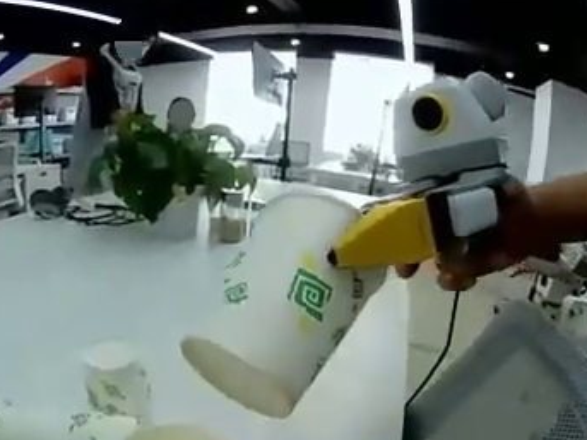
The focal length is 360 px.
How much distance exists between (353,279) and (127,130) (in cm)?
77.8

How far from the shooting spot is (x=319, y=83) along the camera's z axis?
19.158 feet

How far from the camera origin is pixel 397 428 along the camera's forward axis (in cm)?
32.0

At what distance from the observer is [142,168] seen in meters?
0.750

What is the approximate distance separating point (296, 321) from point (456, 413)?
0.920 feet

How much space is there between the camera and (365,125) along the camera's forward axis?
219.58 inches

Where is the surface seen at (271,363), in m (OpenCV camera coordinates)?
(-0.008, 0.052, 0.123)

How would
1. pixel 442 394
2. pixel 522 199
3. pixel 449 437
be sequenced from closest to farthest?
pixel 522 199
pixel 449 437
pixel 442 394

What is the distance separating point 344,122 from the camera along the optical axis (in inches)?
224.48

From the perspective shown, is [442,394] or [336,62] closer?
[442,394]

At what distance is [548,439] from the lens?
0.630 feet

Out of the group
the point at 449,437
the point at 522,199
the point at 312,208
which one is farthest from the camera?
the point at 449,437

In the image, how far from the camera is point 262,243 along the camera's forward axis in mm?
152

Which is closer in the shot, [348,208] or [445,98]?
[348,208]

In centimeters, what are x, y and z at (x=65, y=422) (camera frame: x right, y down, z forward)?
(-16.3, 13.8, 19.2)

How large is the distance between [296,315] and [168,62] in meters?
7.063

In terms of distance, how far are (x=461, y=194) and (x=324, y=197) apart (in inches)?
2.74

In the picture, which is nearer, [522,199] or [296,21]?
[522,199]

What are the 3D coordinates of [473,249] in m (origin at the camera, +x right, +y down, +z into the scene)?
(0.122, 0.015, 0.225)

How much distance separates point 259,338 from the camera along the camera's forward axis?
0.126 meters

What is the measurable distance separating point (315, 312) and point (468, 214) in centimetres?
9.2

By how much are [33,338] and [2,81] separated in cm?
602.2

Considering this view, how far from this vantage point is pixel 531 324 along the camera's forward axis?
271 millimetres
